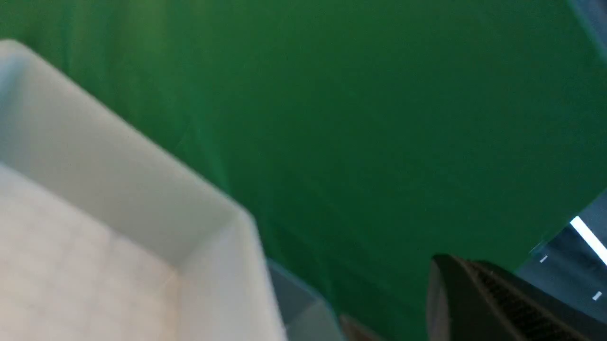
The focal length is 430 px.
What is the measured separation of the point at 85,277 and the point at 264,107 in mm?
336

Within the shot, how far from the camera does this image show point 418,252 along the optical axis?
819 mm

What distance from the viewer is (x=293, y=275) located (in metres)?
0.781

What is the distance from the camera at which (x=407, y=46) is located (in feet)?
2.187

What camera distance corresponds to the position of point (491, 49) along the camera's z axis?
2.278ft

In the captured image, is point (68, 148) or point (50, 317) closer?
point (50, 317)

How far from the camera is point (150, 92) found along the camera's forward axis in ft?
2.038

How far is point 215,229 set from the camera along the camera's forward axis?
64.4 centimetres

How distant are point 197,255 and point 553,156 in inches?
25.61

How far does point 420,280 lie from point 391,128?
326 mm

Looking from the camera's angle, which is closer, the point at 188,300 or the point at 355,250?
the point at 188,300

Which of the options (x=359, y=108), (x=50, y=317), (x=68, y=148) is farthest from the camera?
(x=359, y=108)

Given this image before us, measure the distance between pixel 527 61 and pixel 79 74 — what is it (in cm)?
69.2

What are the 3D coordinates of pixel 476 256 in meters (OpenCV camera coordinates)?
(0.337, 0.160, 0.848)

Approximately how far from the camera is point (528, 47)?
2.311ft

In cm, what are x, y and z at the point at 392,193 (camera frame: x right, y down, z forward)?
(15.4, 3.2, 76.0)

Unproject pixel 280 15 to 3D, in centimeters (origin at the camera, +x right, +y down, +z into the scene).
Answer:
(-3.6, -23.1, 61.8)

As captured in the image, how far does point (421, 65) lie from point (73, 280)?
56.9cm

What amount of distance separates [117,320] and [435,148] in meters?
0.547

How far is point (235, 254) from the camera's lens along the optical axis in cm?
56.0

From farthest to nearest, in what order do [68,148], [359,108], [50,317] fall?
[359,108]
[68,148]
[50,317]

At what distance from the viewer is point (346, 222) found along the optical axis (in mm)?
766

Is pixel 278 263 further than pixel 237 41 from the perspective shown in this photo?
Yes
